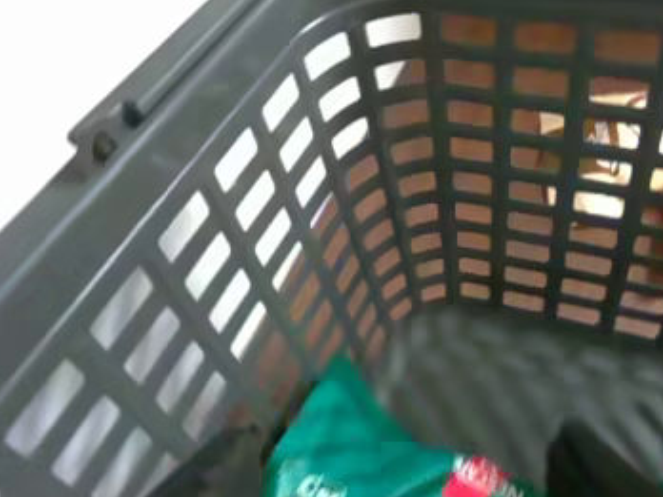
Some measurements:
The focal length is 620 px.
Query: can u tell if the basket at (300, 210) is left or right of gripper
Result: left
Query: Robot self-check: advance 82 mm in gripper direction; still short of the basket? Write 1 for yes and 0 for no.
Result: 1
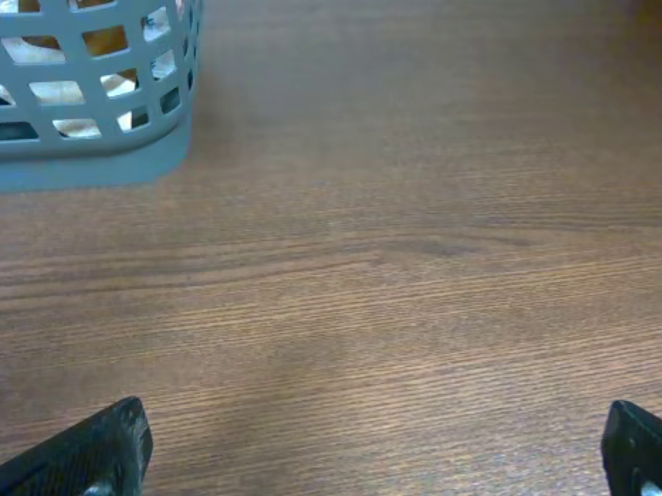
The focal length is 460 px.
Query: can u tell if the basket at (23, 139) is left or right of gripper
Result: left
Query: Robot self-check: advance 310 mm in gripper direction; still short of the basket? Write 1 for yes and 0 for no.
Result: 0
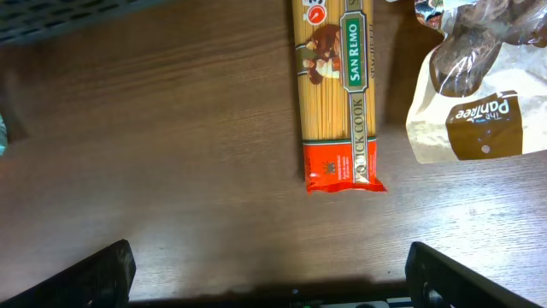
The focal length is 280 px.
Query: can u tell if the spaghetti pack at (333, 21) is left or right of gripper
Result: right
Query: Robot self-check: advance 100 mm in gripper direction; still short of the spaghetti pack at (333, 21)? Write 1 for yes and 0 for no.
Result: 1
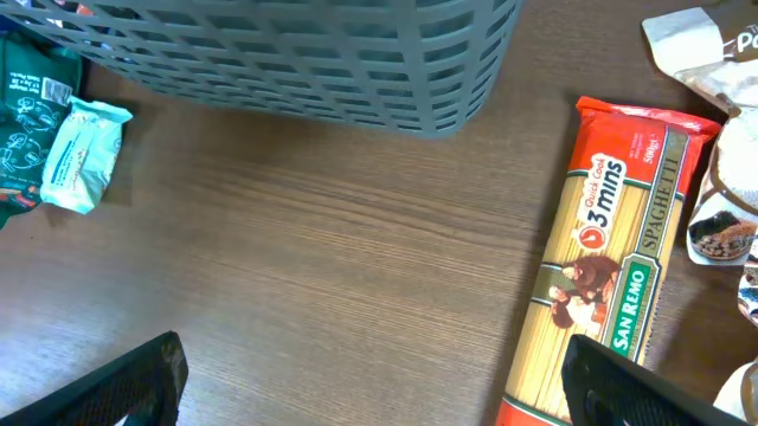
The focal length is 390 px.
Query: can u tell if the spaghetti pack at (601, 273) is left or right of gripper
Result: right
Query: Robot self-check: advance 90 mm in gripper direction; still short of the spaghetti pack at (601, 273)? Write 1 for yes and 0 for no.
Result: 1
